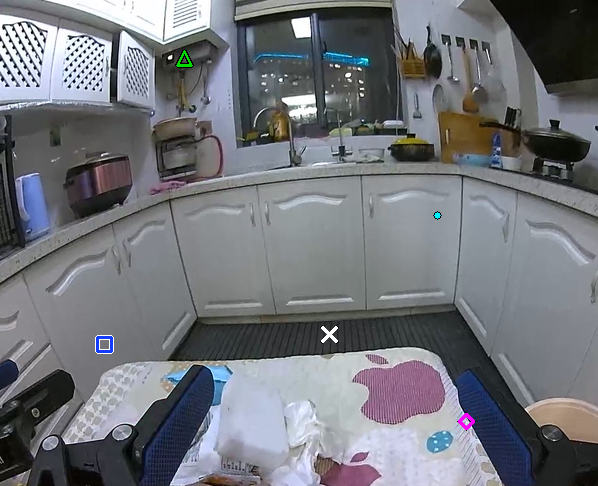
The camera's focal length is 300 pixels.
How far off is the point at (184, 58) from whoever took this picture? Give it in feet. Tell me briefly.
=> Around 4.9 ft.
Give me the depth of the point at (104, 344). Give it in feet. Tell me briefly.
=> Somewhere near 2.6 ft.
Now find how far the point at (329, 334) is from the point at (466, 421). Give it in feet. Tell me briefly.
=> Around 3.6 ft.
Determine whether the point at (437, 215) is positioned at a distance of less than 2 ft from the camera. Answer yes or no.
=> No
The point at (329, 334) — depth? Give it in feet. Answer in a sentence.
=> The point at (329, 334) sits about 4.4 ft away.
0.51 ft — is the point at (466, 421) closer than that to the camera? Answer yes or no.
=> No
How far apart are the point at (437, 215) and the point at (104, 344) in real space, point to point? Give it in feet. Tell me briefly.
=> Around 4.7 ft.
